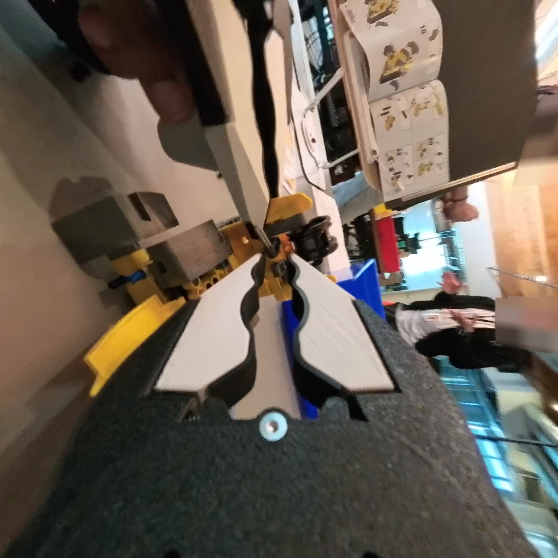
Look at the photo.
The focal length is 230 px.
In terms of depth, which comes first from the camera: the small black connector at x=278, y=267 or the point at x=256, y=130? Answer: point at x=256, y=130
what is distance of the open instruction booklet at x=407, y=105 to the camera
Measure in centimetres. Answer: 41.6
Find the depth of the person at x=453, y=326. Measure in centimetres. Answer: 149.1
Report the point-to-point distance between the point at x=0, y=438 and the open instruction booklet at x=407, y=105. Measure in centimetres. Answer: 59.8
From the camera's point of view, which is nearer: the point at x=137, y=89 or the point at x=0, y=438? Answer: point at x=0, y=438
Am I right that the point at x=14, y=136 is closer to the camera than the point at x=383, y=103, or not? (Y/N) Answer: Y
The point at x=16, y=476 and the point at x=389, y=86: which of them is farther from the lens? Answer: point at x=389, y=86
